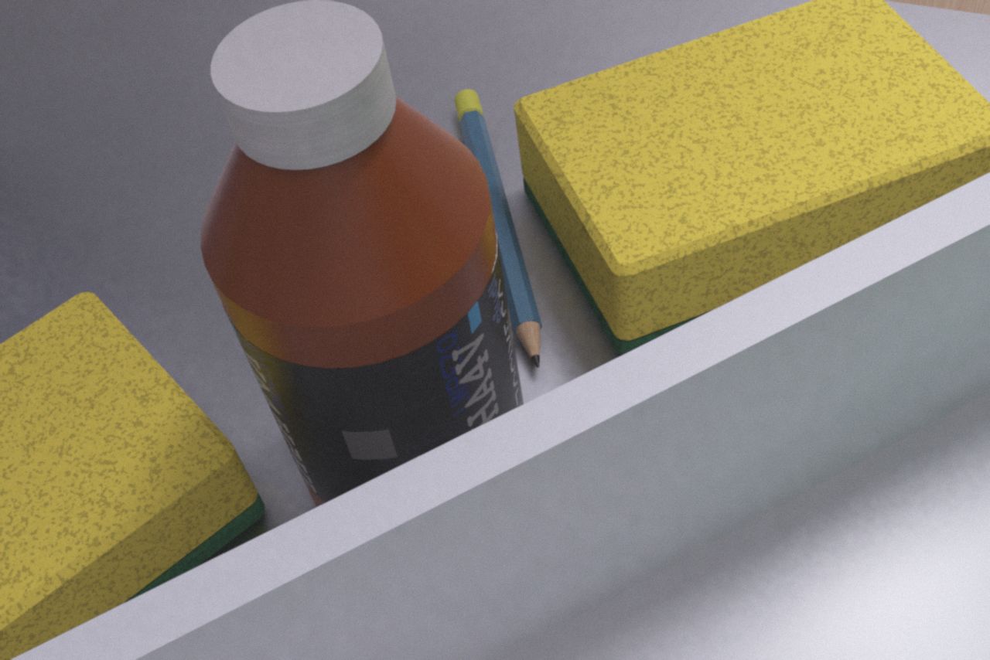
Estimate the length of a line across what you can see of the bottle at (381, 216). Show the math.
True span ~ 5.6 cm
Edge pixels: (217, 292), (482, 170)
Span in pixels = sqrt((482 - 217)**2 + (292 - 170)**2) = 292 px
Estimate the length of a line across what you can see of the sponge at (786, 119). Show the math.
True span ~ 11.7 cm
Edge pixels: (551, 237), (932, 47)
Span in pixels = sqrt((932 - 551)**2 + (237 - 47)**2) = 426 px
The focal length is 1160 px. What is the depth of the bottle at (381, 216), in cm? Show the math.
Distance = focal length * true span / span in pixels = 1160 * 5.6 / 292 = 22.2 cm
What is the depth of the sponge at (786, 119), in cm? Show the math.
Distance = focal length * true span / span in pixels = 1160 * 11.7 / 426 = 31.9 cm
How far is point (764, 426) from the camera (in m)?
0.24
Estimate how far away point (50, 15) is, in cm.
43.9
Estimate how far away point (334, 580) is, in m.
0.20
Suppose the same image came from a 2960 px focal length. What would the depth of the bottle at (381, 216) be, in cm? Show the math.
Distance = focal length * true span / span in pixels = 2960 * 5.6 / 292 = 56.8 cm
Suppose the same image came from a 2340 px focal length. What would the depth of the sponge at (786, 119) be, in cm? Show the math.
Distance = focal length * true span / span in pixels = 2340 * 11.7 / 426 = 64.3 cm
